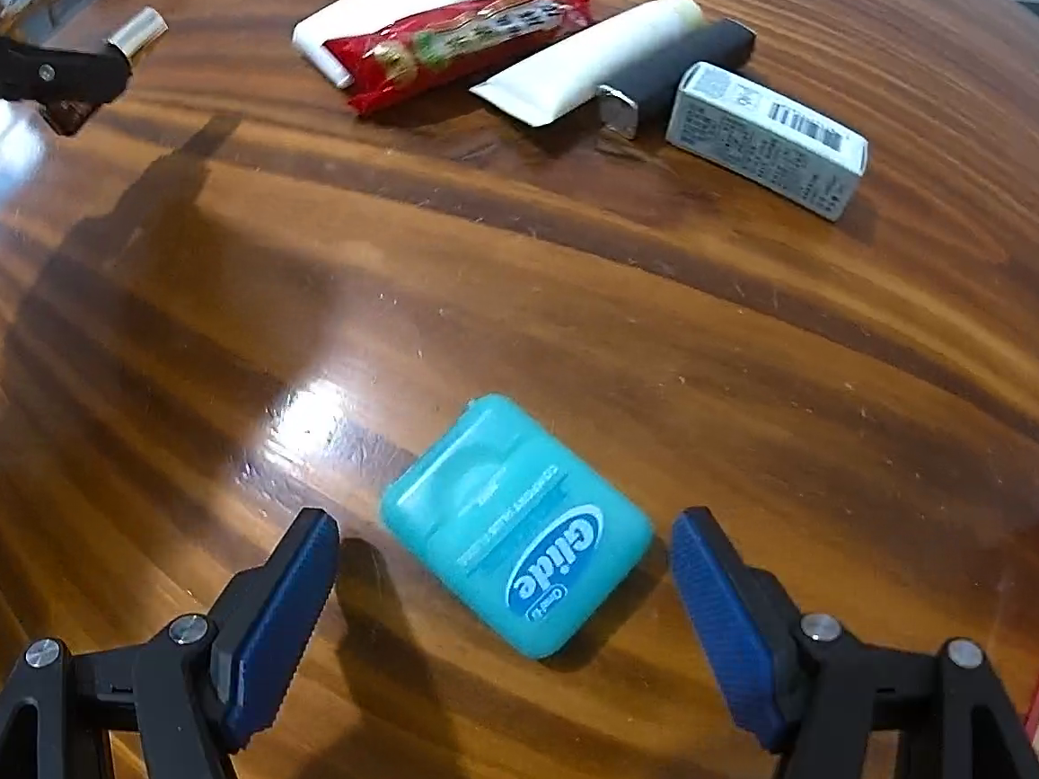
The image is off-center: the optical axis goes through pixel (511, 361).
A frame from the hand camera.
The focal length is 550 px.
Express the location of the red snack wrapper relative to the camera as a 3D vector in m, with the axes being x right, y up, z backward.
(-0.015, 0.119, -0.172)

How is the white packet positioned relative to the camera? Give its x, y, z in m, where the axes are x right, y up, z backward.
(-0.053, 0.156, -0.195)

